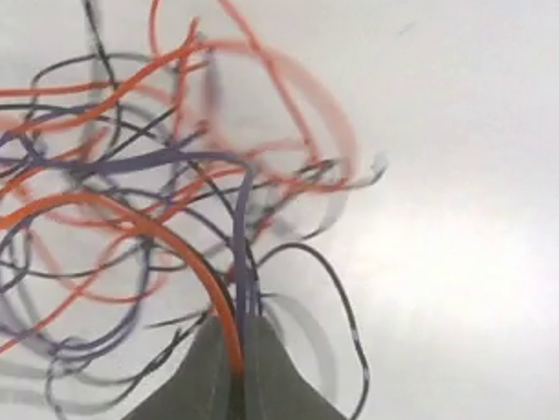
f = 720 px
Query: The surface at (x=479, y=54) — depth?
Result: 31.7 centimetres.
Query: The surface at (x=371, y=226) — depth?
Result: 31.2 centimetres.
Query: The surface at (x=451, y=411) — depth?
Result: 31.2 centimetres.
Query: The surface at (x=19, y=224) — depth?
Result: 30.5 centimetres.
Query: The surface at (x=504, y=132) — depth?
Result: 31.6 centimetres.
